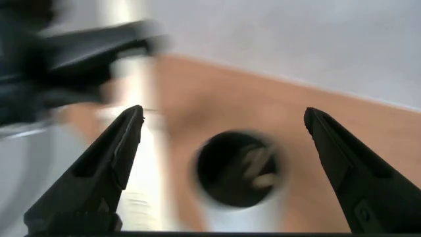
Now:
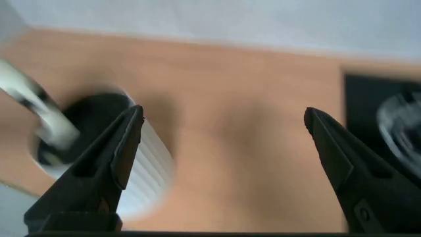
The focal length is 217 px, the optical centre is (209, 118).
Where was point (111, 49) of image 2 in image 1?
[221, 82]
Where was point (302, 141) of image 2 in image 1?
out of view
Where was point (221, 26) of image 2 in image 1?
[341, 78]
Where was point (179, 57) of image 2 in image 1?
[287, 101]
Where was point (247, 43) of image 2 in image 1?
[368, 100]
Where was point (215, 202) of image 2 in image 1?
out of view
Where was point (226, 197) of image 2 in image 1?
out of view
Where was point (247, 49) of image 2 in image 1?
[367, 106]
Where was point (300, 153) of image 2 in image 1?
out of view
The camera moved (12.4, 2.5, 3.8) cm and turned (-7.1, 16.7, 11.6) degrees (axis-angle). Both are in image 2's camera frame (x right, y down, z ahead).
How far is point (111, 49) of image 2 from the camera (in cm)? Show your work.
In image 1: (221, 82)
Lens distortion: small
Without the rotation = (221, 82) rotated by (7.1, -16.7, -11.6) degrees = (146, 57)
Disparity in x = 146 − 111 = 35 px
Pixels from centre = 146 − 209 = -63 px
Depth = (focal length × move right − pixels from centre × move ahead) / disparity = (217 × 12.4 − (-63) × 3.8) / 35 = (2690.8 − (-239.4)) / 35 = 2930.2 / 35 = 83.7 cm
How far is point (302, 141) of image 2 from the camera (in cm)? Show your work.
In image 1: out of view, so can't triangulate
Depth ≈ 48.1 cm
